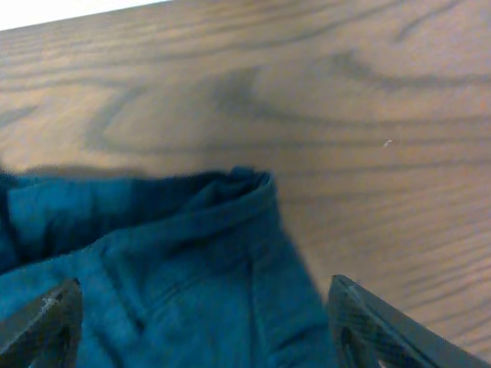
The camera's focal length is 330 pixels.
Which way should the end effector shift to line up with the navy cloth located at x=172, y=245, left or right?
left
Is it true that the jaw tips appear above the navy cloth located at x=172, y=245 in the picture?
no
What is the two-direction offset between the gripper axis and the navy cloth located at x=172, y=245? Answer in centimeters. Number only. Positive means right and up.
(-2, -4)
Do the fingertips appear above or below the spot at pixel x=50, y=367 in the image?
above
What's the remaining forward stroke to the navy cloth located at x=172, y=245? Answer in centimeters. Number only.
8
